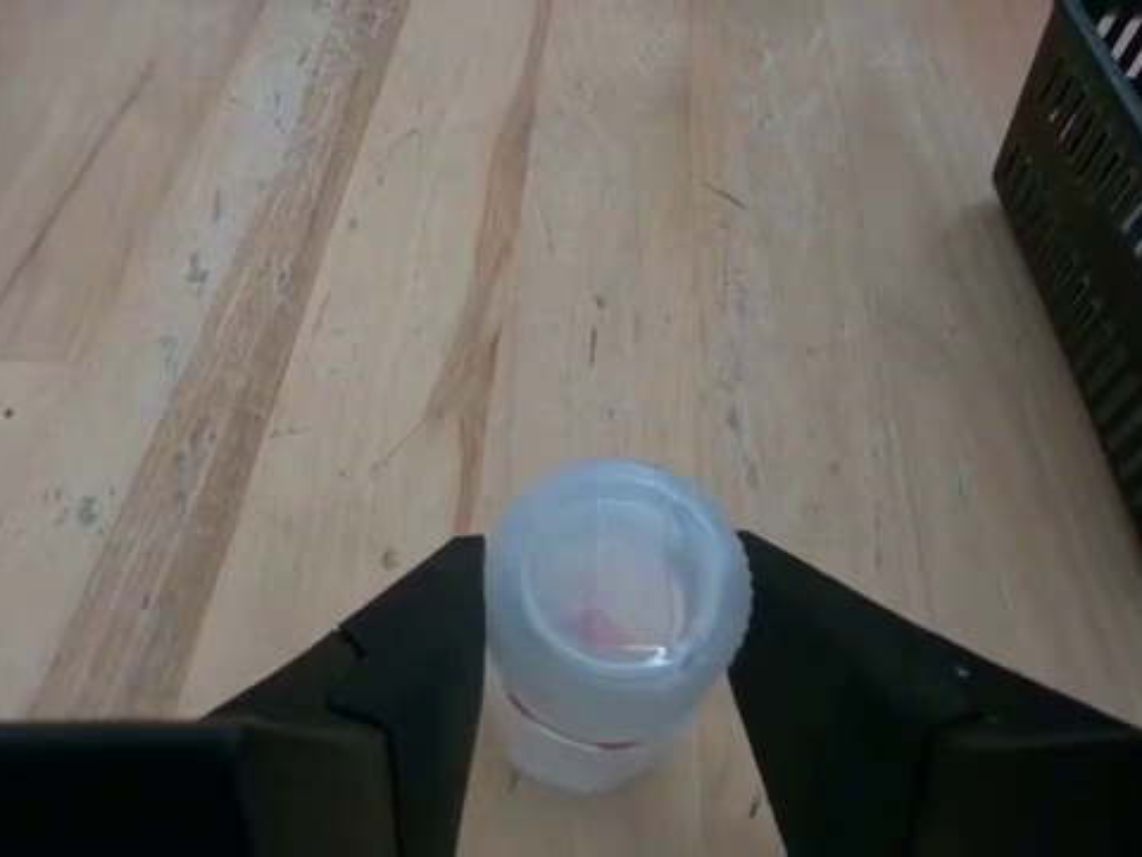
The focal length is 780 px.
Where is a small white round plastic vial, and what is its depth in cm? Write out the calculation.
Location: (615, 598)
Opposite edges: (485, 631), (747, 620)
Size in the image = sqrt((747 - 485)**2 + (631 - 620)**2) = 262 px
True size ~ 3.1 cm
Depth = focal length * true size / size in the image = 780 * 3.1 / 262 = 9.2 cm
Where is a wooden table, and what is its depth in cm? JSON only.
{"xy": [120, 358], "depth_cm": 17.9}
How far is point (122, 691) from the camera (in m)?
0.141
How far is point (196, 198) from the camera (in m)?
0.208
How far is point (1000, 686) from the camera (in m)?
0.064
